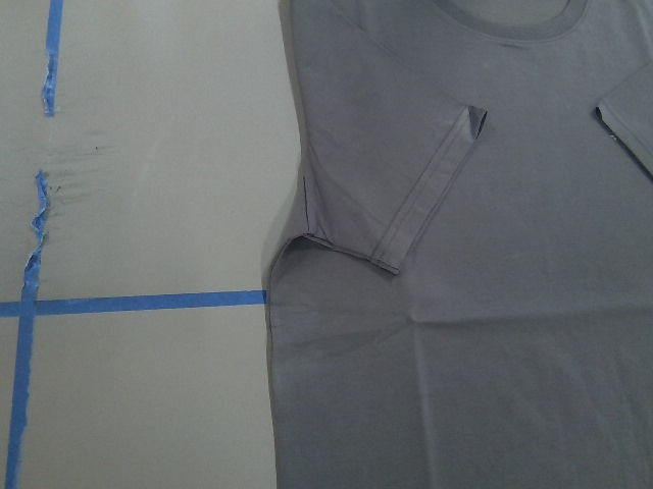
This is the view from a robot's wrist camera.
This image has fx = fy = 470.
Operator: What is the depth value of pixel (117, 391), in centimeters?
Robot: approximately 31 centimeters
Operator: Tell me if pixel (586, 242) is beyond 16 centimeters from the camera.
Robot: yes
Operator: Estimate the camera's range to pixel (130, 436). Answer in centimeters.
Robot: approximately 30 centimeters
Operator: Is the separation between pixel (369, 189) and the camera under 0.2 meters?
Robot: no
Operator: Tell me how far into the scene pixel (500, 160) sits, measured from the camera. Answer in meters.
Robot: approximately 0.41 meters
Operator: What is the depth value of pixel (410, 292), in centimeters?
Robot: approximately 36 centimeters
